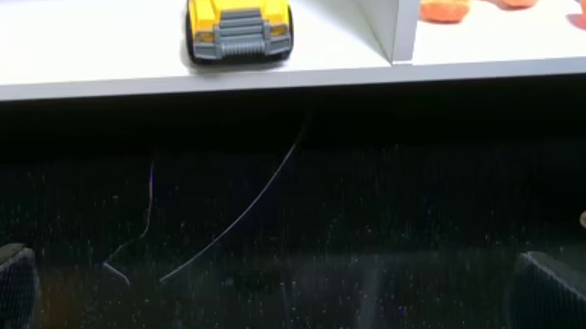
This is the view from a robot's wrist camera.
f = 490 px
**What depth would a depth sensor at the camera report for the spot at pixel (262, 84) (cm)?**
In this image, the depth of the spot at pixel (262, 84) is roughly 29.4 centimeters.

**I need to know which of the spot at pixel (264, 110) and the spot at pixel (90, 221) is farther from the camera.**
Depth comparison of the spot at pixel (264, 110) and the spot at pixel (90, 221): the farther is the spot at pixel (264, 110).

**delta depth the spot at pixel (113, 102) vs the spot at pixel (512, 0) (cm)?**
How much farther the spot at pixel (113, 102) is than the spot at pixel (512, 0) from the camera: 8.4 centimeters.

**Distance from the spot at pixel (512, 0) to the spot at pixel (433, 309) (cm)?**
A string stretched from the spot at pixel (433, 309) to the spot at pixel (512, 0) would measure 22.1 centimeters.

